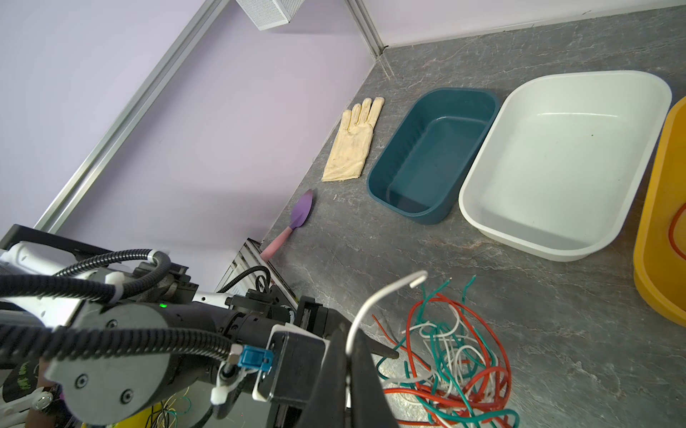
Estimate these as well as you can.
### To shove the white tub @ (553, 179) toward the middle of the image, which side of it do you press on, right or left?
Right

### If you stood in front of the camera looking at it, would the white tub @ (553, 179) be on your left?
Yes

